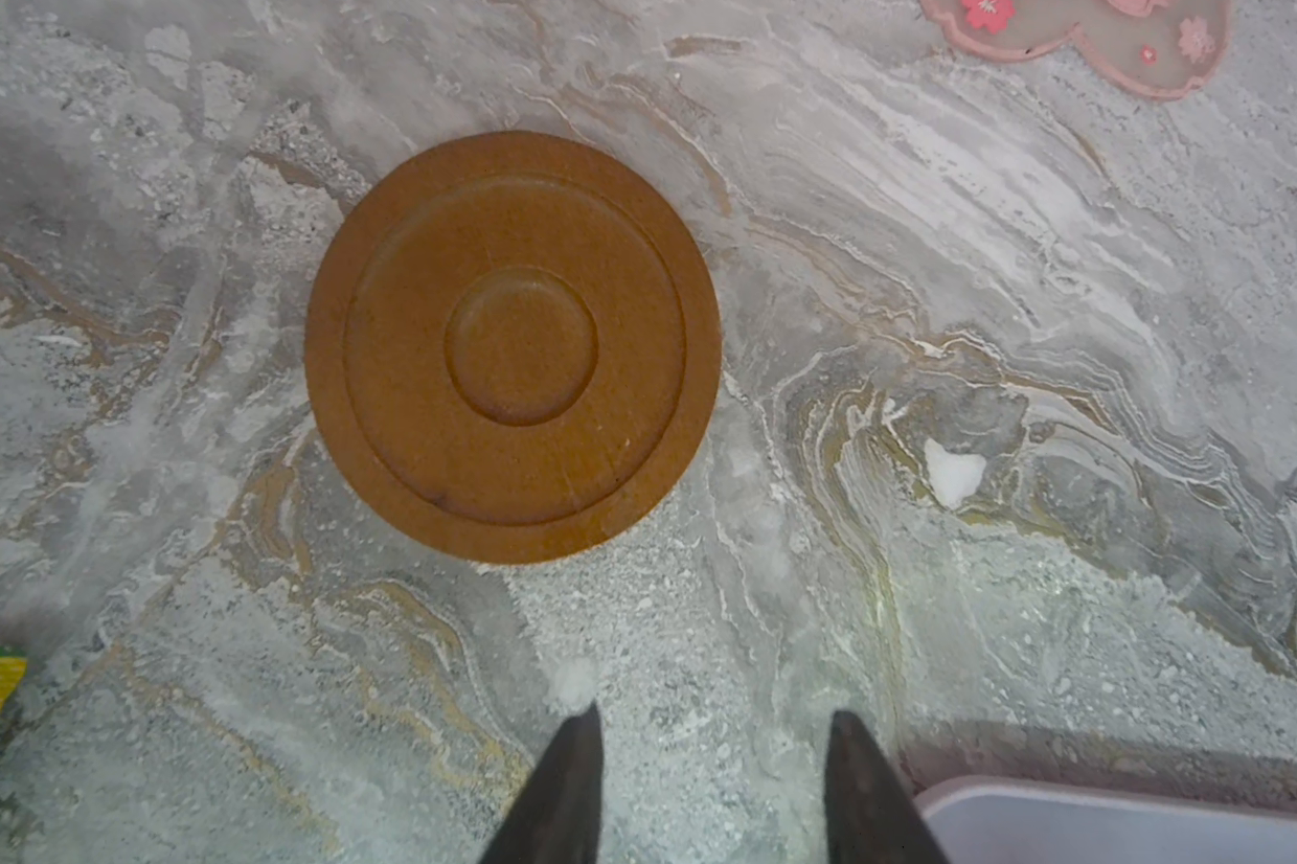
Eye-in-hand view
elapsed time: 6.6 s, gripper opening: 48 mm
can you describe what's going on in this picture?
a round brown wooden disc with circular grooves sits on a grey marbled surface, seen from above. the tips of a dark gripper poke in at the bottom, next to the corner of a pale tray or bin. part of a pink-edged item with flower designs shows at the top right, and a bit of something yellow and green is at the left edge.
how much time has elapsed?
6.6 seconds have elapsed.
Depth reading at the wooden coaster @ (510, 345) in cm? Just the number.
19.5
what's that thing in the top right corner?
a pink-rimmed item with flower designs, partly cut off
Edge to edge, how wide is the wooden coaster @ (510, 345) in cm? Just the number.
10.9
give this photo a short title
round wooden disc on a marbled surface
